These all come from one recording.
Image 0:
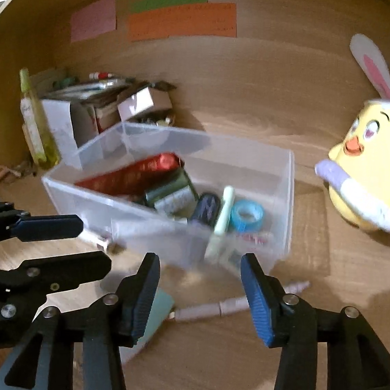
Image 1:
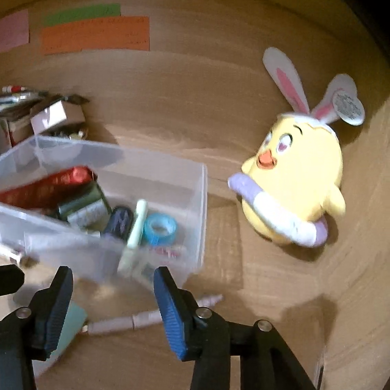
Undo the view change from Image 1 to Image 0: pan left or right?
right
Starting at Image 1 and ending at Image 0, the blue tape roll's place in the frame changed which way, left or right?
right
